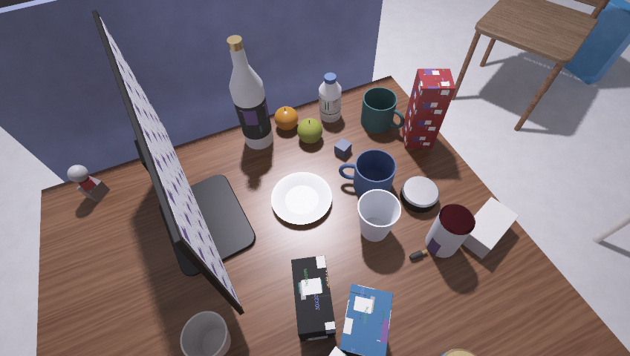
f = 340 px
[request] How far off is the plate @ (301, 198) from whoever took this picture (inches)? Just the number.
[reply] 32.2
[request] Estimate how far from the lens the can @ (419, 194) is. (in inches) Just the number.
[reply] 30.5
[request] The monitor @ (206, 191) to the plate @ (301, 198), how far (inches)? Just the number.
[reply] 9.0
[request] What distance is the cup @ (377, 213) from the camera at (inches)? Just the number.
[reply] 30.3
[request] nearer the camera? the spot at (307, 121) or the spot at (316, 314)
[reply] spot at (316, 314)
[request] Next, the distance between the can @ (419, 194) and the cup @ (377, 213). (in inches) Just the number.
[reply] 4.1
